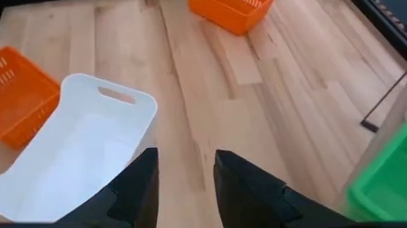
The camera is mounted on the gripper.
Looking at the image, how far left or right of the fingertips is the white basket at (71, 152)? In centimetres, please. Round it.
left 14
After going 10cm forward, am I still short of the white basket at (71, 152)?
Yes
